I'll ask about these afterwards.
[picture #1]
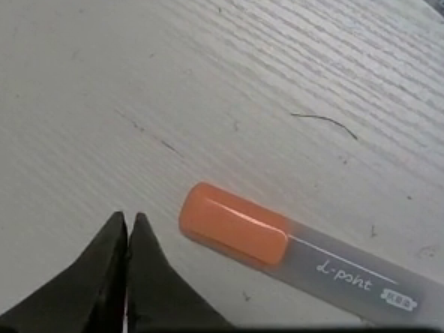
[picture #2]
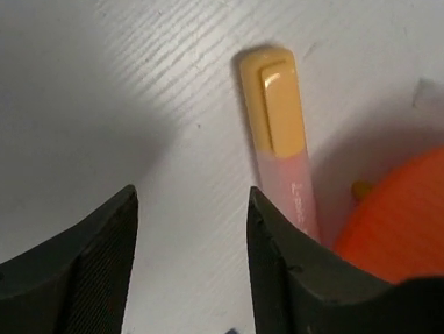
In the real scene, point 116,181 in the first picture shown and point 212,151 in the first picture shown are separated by 0.05 m, point to point.
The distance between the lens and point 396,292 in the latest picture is 0.04 m.
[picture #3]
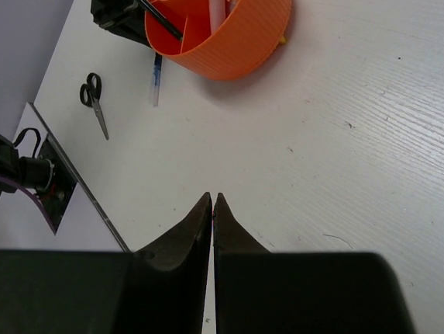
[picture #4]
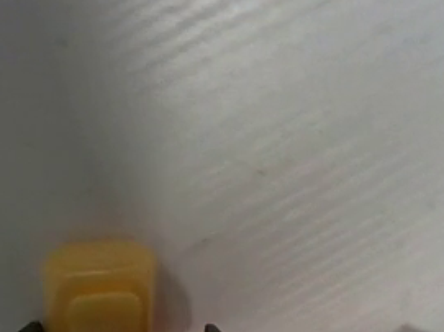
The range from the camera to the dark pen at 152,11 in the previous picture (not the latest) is 0.34 m.
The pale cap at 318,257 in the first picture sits 0.23 m from the camera.
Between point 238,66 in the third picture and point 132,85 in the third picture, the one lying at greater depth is point 132,85 in the third picture.
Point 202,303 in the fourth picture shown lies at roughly 0.15 m from the camera.
